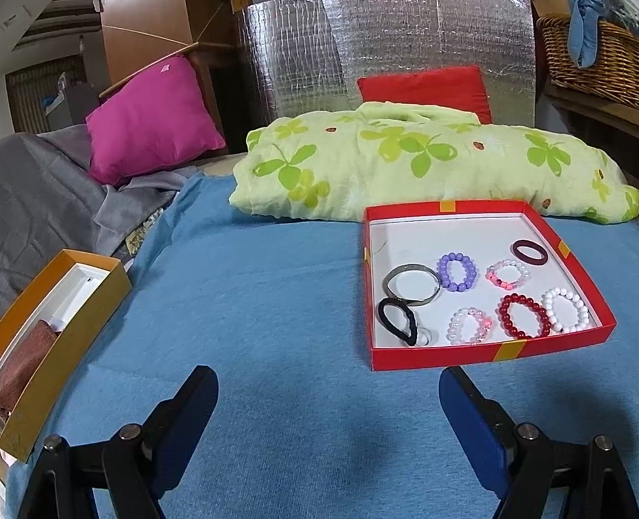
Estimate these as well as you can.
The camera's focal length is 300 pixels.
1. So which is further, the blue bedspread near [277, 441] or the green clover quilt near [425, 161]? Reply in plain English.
Ranking the blue bedspread near [277, 441] and the green clover quilt near [425, 161] by depth, the farther comes out as the green clover quilt.
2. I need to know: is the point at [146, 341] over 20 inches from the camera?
nope
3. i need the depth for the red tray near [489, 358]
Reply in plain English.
From the look of it, the red tray near [489, 358] is 8.9 inches from the camera.
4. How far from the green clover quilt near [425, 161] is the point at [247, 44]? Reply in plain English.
distance from the point at [247, 44] to the green clover quilt near [425, 161] is roughly 34.0 inches
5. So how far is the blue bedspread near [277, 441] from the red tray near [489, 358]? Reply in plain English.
From the blue bedspread near [277, 441] to the red tray near [489, 358] it is 7.7 inches.
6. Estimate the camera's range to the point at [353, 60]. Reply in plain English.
From the look of it, the point at [353, 60] is 33.8 inches from the camera.
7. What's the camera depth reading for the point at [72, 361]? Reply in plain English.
The point at [72, 361] appears at a camera distance of 12.0 inches.
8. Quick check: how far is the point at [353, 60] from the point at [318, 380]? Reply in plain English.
The distance separating the point at [353, 60] and the point at [318, 380] is roughly 39.2 inches.
